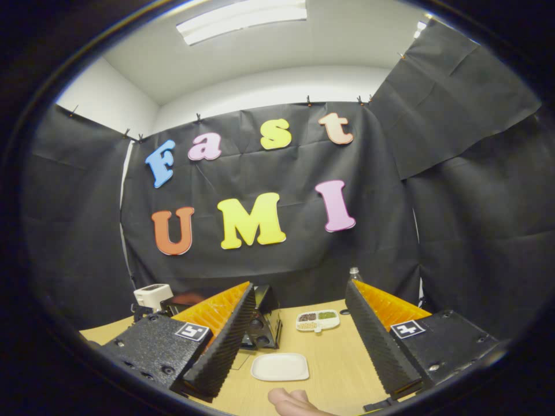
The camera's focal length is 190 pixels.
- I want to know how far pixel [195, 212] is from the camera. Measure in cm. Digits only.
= 100.1
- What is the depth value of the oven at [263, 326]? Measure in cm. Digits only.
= 38.8
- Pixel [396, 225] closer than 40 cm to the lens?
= nope
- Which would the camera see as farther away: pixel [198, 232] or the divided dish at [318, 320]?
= pixel [198, 232]
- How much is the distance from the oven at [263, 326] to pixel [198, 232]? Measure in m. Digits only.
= 0.734
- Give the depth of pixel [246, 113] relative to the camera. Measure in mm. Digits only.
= 1165
